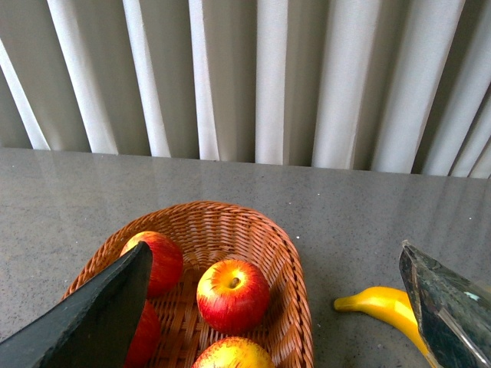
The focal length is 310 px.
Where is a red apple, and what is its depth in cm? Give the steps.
Position in the image: (232, 294)
Opposite edges: (197, 297), (268, 297)
Apparent span = 268 - 197 = 71 px
Physical span: about 6.9 cm
Depth = focal length * physical span / apparent span = 310 * 6.9 / 71 = 30.1 cm
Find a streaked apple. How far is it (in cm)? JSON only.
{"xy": [231, 352], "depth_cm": 22.9}
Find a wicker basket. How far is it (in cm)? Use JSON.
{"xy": [213, 231], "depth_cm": 43.4}
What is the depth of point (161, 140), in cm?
70.4
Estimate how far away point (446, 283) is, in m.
0.077
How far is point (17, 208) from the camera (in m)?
0.559
